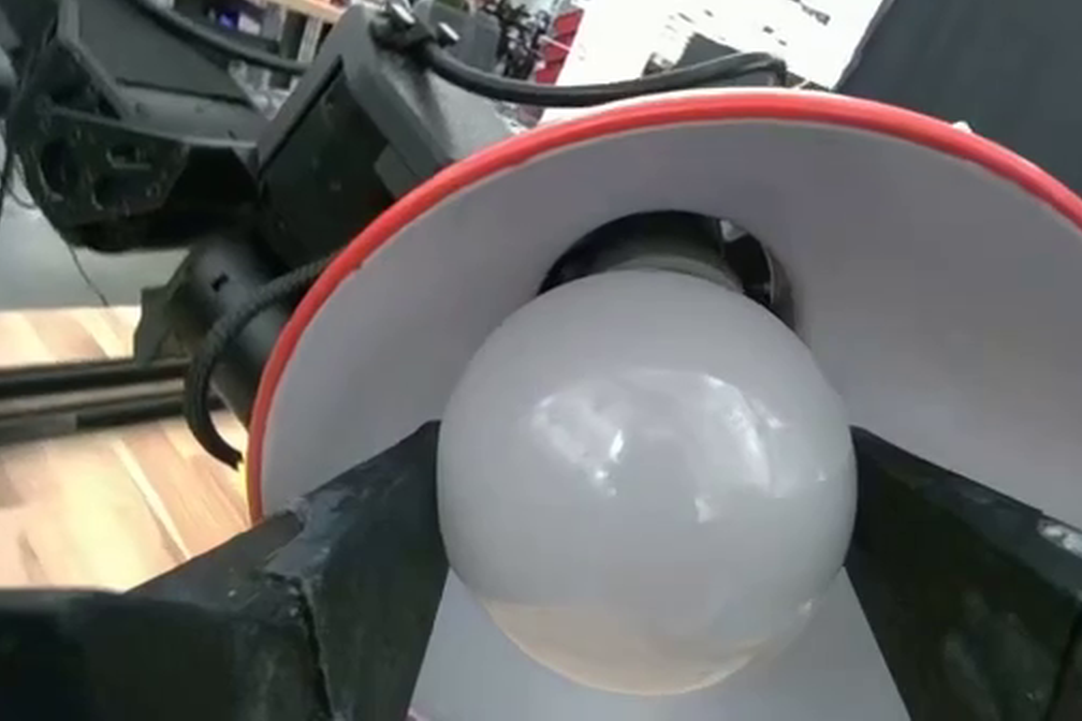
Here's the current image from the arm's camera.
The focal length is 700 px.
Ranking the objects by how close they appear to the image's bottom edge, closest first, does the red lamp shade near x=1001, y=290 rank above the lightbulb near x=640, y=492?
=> no
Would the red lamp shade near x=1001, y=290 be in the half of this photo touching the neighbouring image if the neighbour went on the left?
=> no
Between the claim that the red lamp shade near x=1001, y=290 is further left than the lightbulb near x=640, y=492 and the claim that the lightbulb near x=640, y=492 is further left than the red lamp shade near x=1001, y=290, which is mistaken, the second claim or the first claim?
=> the first claim
